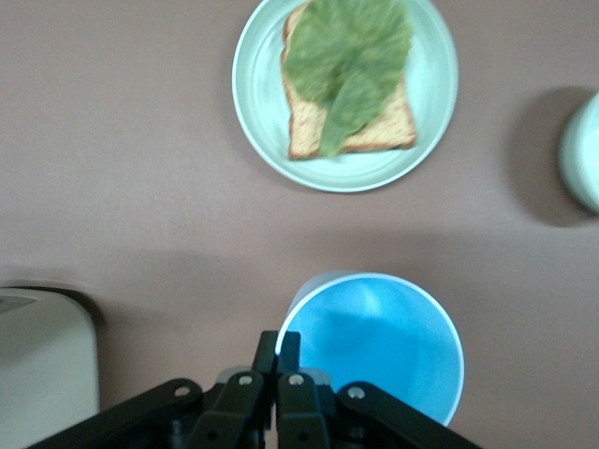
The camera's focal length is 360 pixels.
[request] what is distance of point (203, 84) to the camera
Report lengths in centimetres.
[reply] 34.3
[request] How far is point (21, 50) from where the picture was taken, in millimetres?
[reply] 341
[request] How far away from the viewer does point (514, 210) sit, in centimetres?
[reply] 34.9
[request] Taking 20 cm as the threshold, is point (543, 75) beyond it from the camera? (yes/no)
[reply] Yes
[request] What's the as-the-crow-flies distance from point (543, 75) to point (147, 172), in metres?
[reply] 0.390
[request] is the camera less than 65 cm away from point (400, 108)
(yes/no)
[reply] Yes
